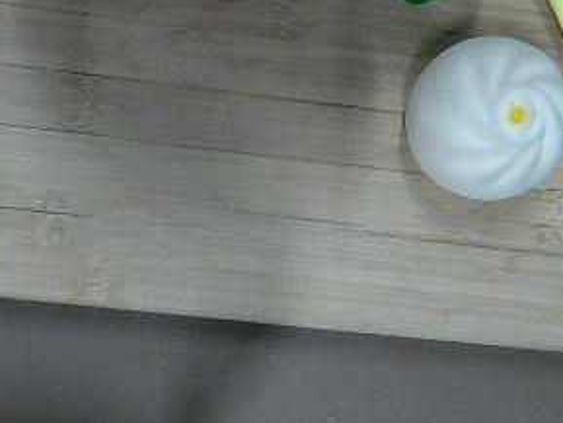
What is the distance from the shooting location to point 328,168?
0.351 meters

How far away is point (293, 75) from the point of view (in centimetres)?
34.8

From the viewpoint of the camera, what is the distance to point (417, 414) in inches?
14.56

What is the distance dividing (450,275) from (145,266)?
0.120 metres

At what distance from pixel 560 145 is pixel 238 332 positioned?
138 mm

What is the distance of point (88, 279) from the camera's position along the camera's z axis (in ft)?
1.096

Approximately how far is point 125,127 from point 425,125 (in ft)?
0.362

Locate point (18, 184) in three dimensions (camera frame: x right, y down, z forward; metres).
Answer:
(-0.098, -0.010, 0.328)

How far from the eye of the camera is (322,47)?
0.350 meters

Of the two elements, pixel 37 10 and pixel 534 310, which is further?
pixel 534 310

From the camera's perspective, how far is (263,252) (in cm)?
34.7

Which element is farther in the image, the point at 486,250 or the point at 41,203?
the point at 486,250

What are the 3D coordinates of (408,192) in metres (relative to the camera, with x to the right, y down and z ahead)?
(0.049, -0.008, 0.358)

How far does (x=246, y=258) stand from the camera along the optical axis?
0.346 m

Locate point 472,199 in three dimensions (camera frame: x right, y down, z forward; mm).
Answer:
(74, -5, 363)

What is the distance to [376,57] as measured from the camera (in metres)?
0.354

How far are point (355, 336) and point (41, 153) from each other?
0.143m

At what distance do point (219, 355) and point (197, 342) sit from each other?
0.40 inches

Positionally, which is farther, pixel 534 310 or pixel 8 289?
pixel 534 310

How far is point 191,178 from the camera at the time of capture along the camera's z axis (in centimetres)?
34.1

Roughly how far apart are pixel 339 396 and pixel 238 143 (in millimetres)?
109
